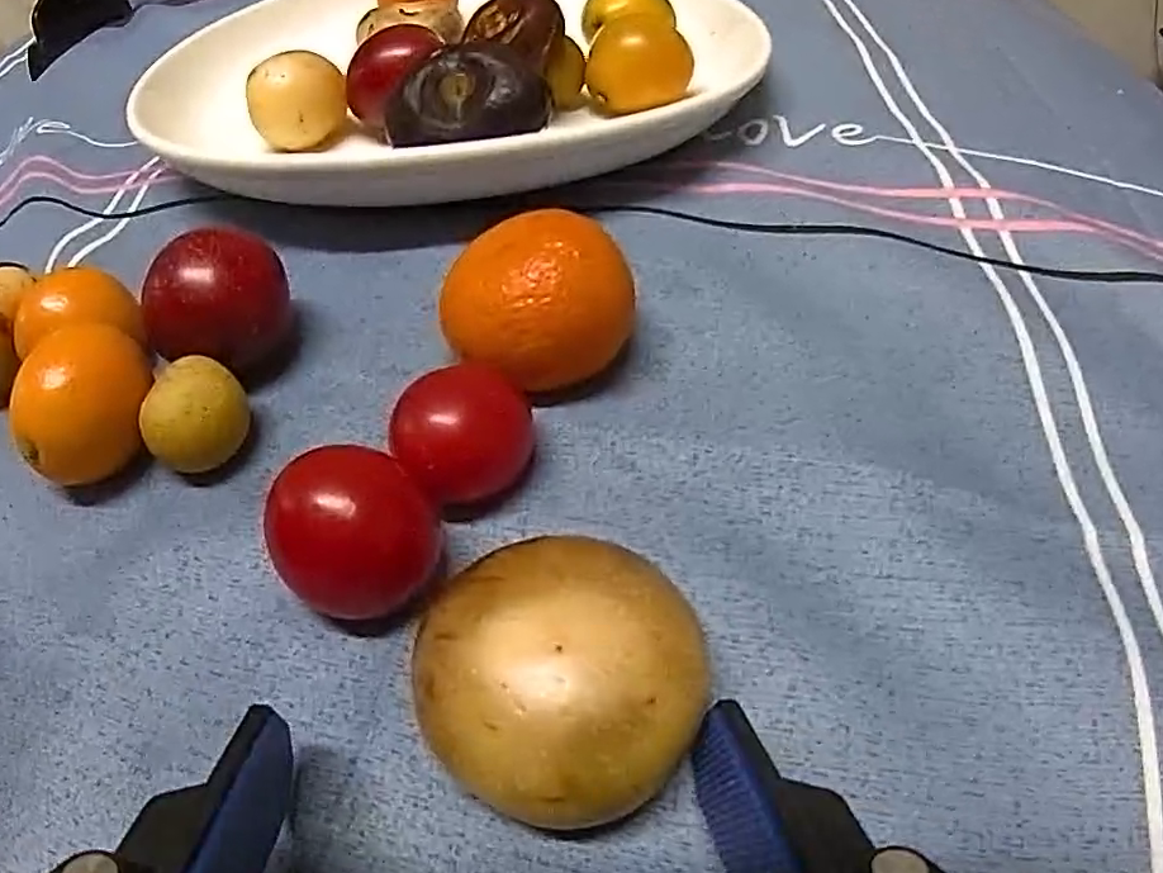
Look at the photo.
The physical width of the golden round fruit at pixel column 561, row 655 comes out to 43 mm.
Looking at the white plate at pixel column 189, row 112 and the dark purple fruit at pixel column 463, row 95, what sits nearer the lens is the dark purple fruit.
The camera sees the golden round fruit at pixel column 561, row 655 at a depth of 104 mm.
